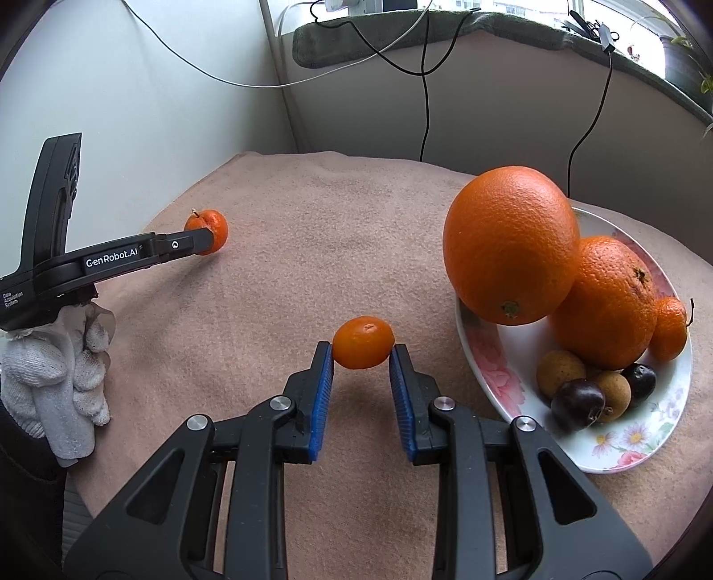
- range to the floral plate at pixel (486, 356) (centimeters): 10.9
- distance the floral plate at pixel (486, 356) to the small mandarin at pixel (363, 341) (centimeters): 5.5
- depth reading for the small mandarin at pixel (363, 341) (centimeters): 11.5
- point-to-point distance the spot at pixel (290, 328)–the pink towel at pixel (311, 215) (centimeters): 11.5
